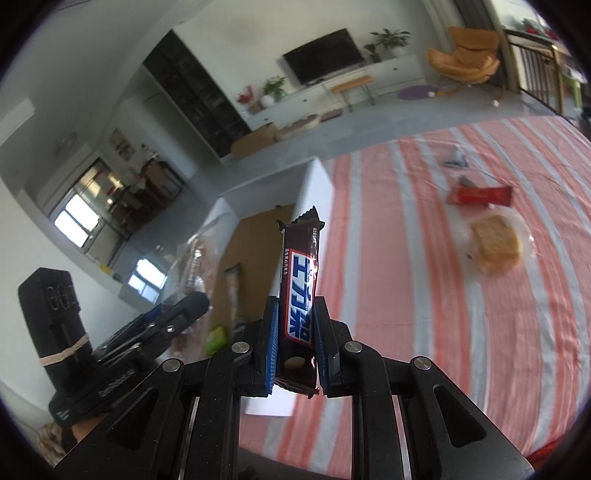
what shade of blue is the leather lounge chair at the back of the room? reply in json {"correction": "the chair isn't blue", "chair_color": "tan"}
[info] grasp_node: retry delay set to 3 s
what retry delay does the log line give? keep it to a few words 3 s
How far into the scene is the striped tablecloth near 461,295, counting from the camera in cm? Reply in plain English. That's 24.0 cm.
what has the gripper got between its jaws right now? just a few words a dark-wrapped snack bar
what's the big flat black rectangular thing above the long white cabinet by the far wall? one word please tv
